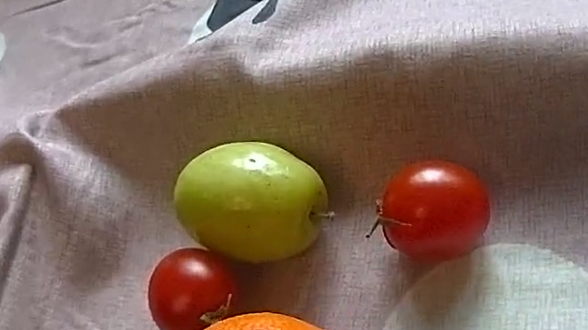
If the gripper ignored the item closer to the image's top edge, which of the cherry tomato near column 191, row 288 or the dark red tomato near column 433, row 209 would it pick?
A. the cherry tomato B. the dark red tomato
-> A
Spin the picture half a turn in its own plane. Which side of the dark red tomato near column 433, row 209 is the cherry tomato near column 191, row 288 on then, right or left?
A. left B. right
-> B
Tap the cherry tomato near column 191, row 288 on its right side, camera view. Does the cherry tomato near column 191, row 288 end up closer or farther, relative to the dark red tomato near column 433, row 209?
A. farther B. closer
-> A
